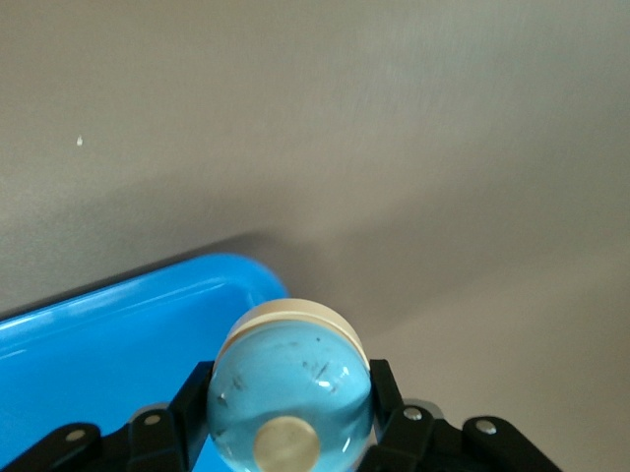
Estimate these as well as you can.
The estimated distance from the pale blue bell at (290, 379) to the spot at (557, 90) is twenty-two centimetres.
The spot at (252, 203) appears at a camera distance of twenty-two centimetres.
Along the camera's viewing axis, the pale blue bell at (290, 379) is eleven centimetres out.
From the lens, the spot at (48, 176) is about twenty centimetres away.
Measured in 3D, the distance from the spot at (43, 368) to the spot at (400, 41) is twenty-eight centimetres.
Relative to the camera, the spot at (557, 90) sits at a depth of twenty-two centimetres.
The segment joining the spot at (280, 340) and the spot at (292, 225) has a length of eleven centimetres.
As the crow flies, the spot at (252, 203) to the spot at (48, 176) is eleven centimetres.
